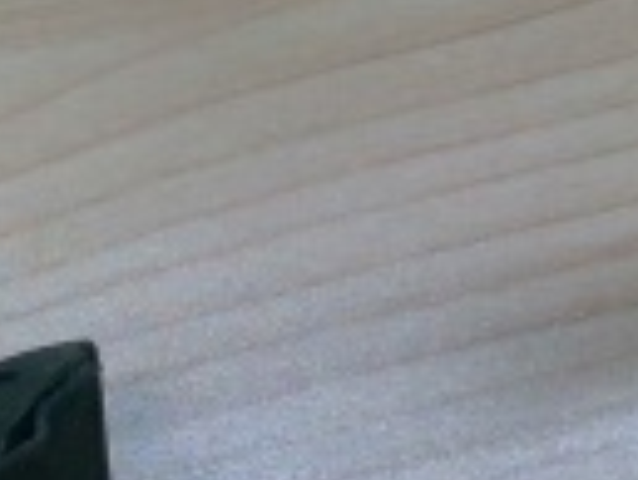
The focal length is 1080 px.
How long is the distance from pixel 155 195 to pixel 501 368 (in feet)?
0.151

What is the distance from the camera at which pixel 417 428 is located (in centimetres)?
11.1

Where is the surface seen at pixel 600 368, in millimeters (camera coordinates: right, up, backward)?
(31, -14, -114)

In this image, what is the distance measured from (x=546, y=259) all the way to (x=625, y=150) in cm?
1.9

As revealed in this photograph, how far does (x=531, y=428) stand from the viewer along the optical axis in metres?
0.110

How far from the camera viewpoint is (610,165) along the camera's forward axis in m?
0.129

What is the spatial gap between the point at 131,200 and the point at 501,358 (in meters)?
0.048

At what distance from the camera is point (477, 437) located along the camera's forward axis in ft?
0.361

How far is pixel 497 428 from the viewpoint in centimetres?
11.0

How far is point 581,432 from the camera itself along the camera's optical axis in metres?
0.110

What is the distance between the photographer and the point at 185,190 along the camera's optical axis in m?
0.130

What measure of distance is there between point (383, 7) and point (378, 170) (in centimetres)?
2.7

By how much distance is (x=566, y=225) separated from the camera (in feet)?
0.409

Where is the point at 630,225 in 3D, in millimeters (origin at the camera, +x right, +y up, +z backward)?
(36, 2, -124)

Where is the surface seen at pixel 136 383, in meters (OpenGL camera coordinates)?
(-0.019, -0.016, -0.116)

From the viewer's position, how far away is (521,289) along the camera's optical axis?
12.0cm
